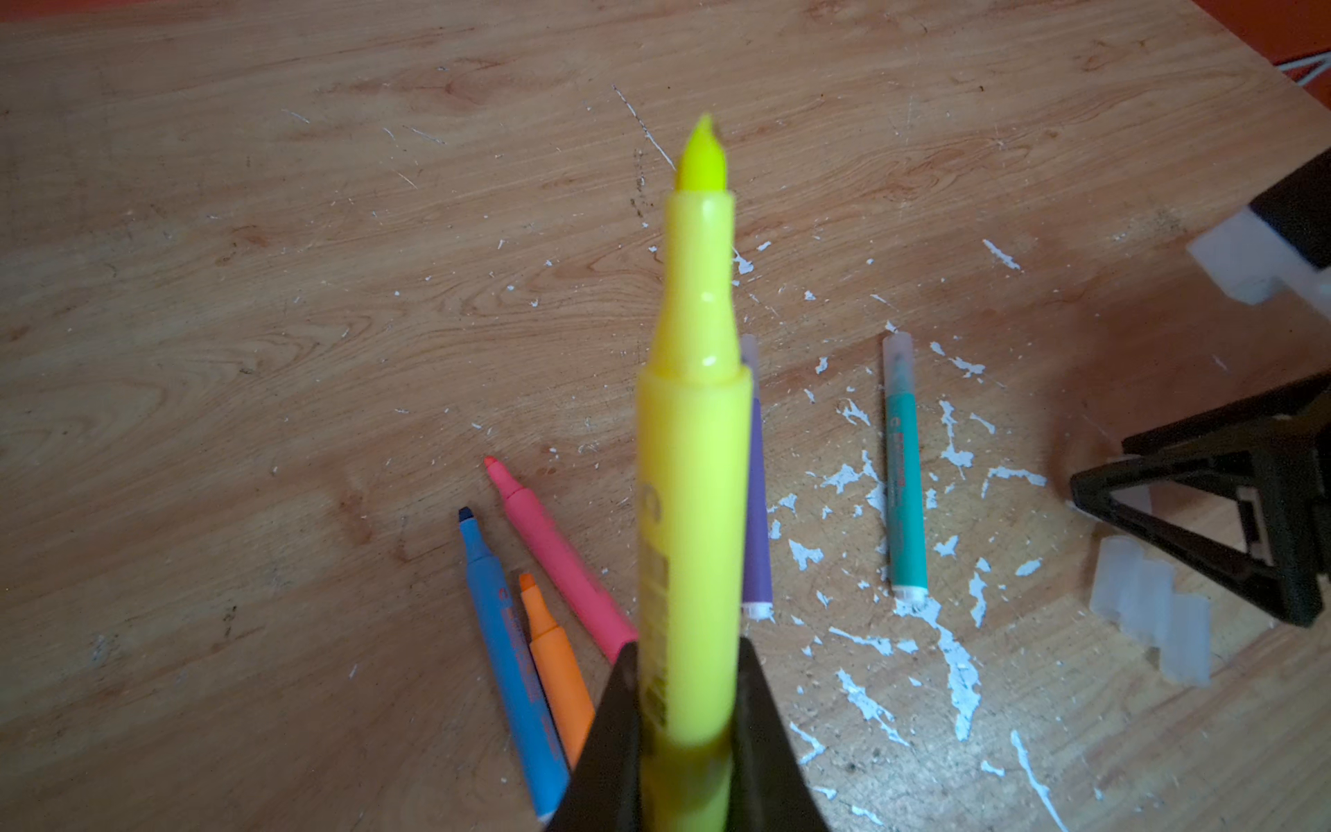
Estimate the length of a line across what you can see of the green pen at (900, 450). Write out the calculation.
True span: about 13.3 cm
Opposite edges: (894, 334), (909, 603)
Span in pixels = sqrt((909 - 894)^2 + (603 - 334)^2) = 269 px
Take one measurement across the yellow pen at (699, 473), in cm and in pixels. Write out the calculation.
True span: about 1.5 cm
Opposite edges: (638, 473), (746, 473)
Span in pixels = 746 - 638 = 108 px
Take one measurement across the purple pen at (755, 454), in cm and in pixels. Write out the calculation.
True span: about 13.7 cm
Opposite edges: (755, 338), (757, 620)
Span in pixels = sqrt((757 - 755)^2 + (620 - 338)^2) = 282 px
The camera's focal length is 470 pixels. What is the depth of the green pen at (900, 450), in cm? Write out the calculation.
Depth = focal length * true span / span in pixels = 470 * 13.3 / 269 = 23.2 cm
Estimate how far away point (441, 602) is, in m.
0.209
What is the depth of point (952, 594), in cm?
22.5
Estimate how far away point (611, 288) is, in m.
0.280
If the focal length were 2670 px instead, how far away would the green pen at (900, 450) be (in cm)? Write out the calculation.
Depth = focal length * true span / span in pixels = 2670 * 13.3 / 269 = 132.0 cm
